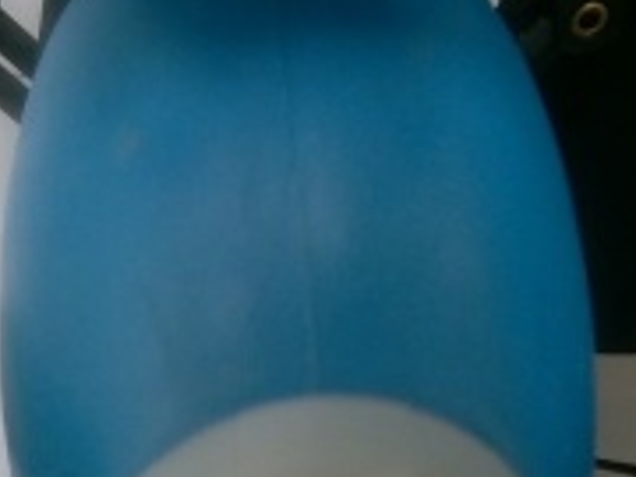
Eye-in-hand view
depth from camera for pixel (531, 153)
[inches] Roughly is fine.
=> The z-distance from the camera to pixel (531, 153) is 3 inches.
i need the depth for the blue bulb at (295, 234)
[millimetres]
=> From the viewpoint of this photo, the blue bulb at (295, 234) is 66 millimetres away.
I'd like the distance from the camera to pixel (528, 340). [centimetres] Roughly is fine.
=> In this image, the depth of pixel (528, 340) is roughly 7 centimetres.
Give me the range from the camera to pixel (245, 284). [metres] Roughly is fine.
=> The depth of pixel (245, 284) is 0.07 metres.
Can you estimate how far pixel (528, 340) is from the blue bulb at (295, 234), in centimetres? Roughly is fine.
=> The estimated distance from pixel (528, 340) to the blue bulb at (295, 234) is 2 centimetres.
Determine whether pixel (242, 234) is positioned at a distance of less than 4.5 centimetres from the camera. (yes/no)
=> No
